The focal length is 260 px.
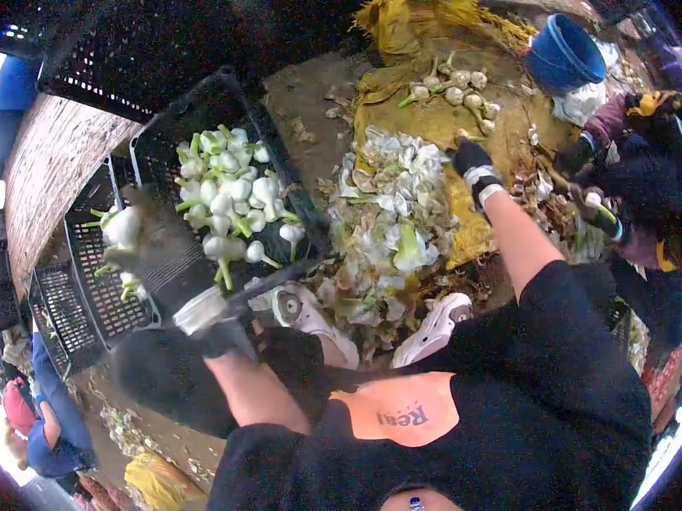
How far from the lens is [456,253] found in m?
0.63

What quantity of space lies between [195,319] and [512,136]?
85.3 cm

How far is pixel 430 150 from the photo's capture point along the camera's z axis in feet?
1.92

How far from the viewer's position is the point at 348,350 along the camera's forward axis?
23.59 inches

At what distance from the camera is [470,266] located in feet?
2.14

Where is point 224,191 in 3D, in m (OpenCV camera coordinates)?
(-0.246, -0.136, 0.505)

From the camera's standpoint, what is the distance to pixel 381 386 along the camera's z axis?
0.28 metres

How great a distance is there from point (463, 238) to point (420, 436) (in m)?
0.54

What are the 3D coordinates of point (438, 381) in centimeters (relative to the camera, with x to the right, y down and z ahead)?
(10.6, 13.7, 24.7)

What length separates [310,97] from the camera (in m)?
0.61

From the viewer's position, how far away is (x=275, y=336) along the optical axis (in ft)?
1.61

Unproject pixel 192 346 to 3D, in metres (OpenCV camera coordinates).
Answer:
(-0.166, 0.104, 0.250)

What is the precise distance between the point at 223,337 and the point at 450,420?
0.818 feet

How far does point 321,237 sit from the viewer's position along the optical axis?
1.989ft

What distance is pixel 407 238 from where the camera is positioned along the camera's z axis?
1.757ft
